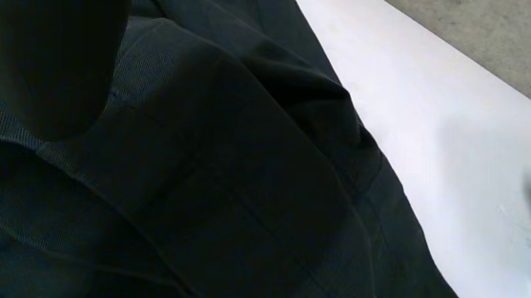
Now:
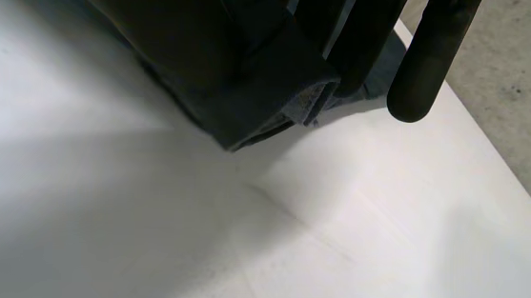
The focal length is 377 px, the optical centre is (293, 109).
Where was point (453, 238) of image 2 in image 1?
[447, 149]
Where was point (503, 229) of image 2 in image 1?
[485, 121]
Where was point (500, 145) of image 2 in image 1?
[461, 45]
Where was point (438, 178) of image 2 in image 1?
[419, 105]
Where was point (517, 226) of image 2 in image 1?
[495, 111]
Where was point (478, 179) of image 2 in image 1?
[451, 88]
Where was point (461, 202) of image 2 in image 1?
[444, 115]
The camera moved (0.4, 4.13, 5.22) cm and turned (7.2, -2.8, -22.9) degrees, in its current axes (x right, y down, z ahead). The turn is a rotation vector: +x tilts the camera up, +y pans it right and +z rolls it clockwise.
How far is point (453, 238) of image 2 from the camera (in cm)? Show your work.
Same point in image 1: (447, 149)
Lens distortion: small
Corrected for the turn = (447, 149) rotated by (-7.2, 2.8, 22.9) degrees = (435, 262)
Shift in y = 262 - 238 = 24 px
Pixels from centre = 262 - 109 = 153 px
Depth = (focal length · move down - pixels from centre · move ahead) / shift = (377 · 4.13 - 153 · 5.22) / 24 = (1557.01 - 798.66) / 24 = 758.35 / 24 = 31.6 cm
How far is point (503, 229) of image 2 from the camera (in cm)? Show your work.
Same point in image 1: (485, 121)
Lens distortion: small
Corrected for the turn = (485, 121) rotated by (-7.2, 2.8, 22.9) degrees = (483, 250)
Shift in y = 250 - 229 = 21 px
Pixels from centre = 250 - 109 = 141 px
Depth = (focal length · move down - pixels from centre · move ahead) / shift = (377 · 4.13 - 141 · 5.22) / 21 = (1557.01 - 736.02) / 21 = 820.99 / 21 = 39.1 cm
